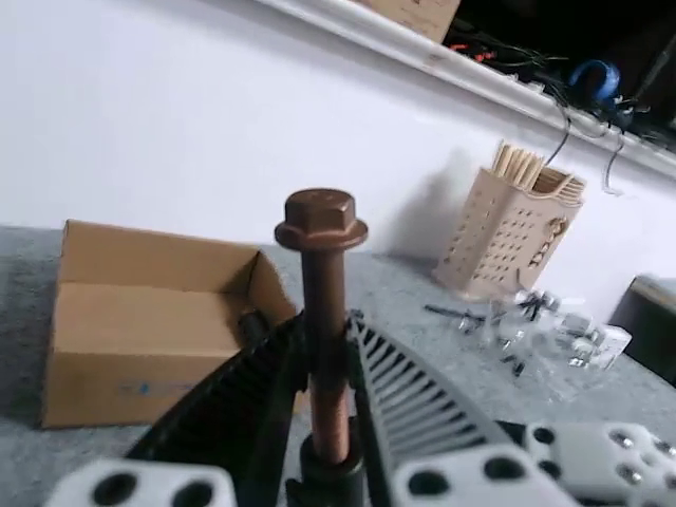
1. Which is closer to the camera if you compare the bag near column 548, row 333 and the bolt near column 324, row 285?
The bolt
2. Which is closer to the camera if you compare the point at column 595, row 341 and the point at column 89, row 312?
The point at column 89, row 312
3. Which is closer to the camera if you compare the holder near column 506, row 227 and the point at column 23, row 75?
The point at column 23, row 75
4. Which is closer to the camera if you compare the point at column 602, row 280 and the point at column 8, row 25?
The point at column 8, row 25
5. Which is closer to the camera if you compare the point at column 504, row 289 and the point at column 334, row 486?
The point at column 334, row 486
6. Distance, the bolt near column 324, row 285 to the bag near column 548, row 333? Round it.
51 centimeters
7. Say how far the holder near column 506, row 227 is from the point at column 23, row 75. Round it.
50 centimeters
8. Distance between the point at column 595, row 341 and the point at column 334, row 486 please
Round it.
54 centimeters
